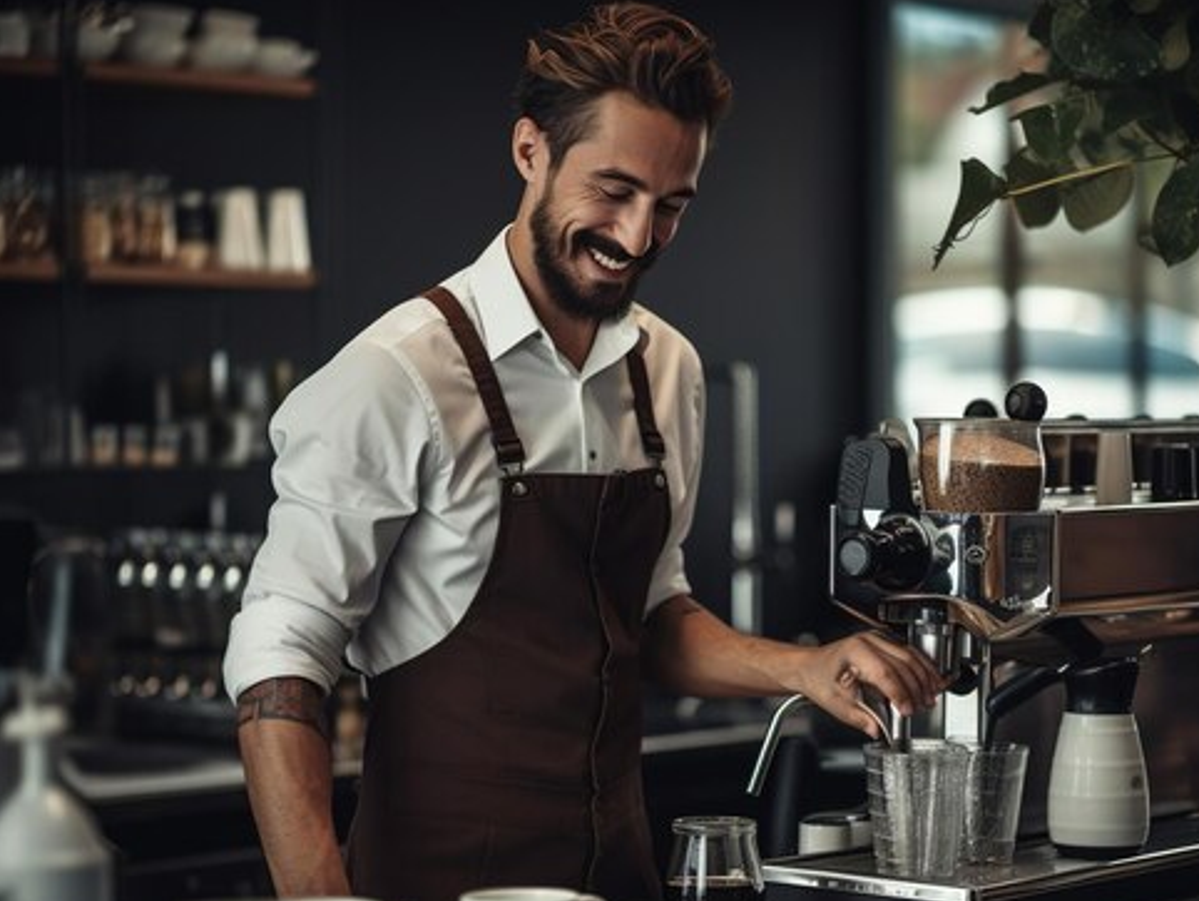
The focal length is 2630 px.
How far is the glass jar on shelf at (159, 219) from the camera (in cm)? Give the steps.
Edge pixels: (154, 174), (158, 263)
Real size ≈ 18.1 cm
Apparent size = sqrt((158 - 154)^2 + (263 - 174)^2) = 89 px
Depth = focal length * real size / apparent size = 2630 * 18.1 / 89 = 534.9 cm
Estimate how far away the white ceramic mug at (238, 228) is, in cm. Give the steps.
Edge pixels: (235, 187), (240, 270)
Real size ≈ 17.2 cm
Apparent size = sqrt((240 - 235)^2 + (270 - 187)^2) = 83 px
Depth = focal length * real size / apparent size = 2630 * 17.2 / 83 = 545.0 cm
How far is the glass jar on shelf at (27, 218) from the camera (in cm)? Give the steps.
Edge pixels: (29, 168), (27, 258)
Real size ≈ 17.5 cm
Apparent size = sqrt((29 - 27)^2 + (258 - 168)^2) = 90 px
Depth = focal length * real size / apparent size = 2630 * 17.5 / 90 = 511.4 cm
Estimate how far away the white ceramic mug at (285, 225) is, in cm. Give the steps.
Edge pixels: (285, 187), (290, 272)
Real size ≈ 17.9 cm
Apparent size = sqrt((290 - 285)^2 + (272 - 187)^2) = 85 px
Depth = focal length * real size / apparent size = 2630 * 17.9 / 85 = 553.8 cm
